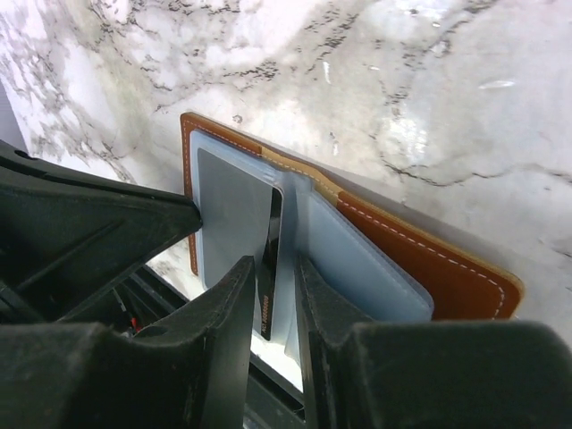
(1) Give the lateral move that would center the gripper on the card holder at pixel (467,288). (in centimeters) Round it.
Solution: 6 cm right
